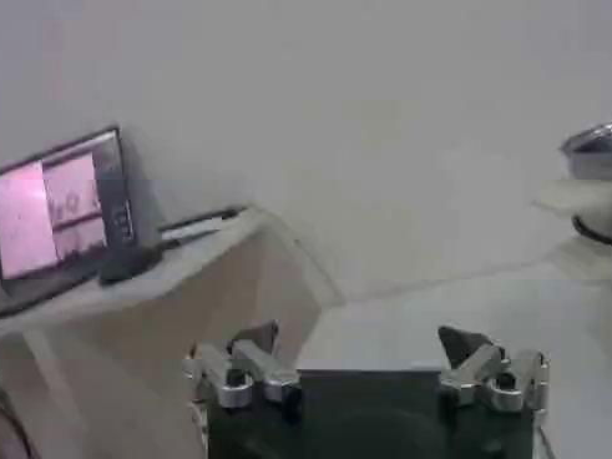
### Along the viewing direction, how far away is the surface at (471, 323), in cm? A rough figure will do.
Around 56 cm

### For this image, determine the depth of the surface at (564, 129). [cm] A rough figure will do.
Around 60 cm

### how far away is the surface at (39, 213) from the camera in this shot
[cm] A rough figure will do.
Around 89 cm

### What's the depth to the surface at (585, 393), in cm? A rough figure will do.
Around 37 cm

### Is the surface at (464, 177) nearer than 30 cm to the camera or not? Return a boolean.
False

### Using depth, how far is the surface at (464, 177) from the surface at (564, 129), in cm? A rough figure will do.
Around 16 cm

